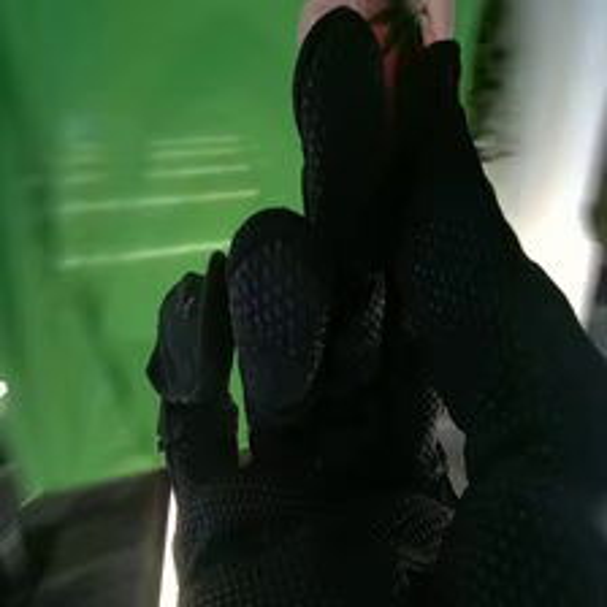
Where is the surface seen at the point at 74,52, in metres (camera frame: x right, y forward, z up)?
(-0.725, 0.948, 0.437)

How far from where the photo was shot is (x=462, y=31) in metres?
1.190

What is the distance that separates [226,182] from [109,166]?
15.12 inches

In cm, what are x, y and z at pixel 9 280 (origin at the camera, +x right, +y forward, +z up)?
(-100.5, 102.8, 3.9)

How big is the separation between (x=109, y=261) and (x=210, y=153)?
41.7 centimetres

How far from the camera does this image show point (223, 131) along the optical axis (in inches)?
43.27

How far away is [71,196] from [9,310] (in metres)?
0.319

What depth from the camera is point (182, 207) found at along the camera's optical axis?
3.669ft

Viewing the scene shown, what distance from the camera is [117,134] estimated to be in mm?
1018

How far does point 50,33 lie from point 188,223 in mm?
498

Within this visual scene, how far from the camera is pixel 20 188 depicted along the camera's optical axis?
986 mm

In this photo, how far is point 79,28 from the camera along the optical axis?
0.940 meters

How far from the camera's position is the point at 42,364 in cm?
110.2

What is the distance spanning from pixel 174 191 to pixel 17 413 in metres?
0.743

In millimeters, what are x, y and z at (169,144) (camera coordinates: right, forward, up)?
(-480, 1067, 308)

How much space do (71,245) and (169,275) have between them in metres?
0.315

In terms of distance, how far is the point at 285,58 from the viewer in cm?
108.4

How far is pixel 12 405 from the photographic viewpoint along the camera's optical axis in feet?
3.629
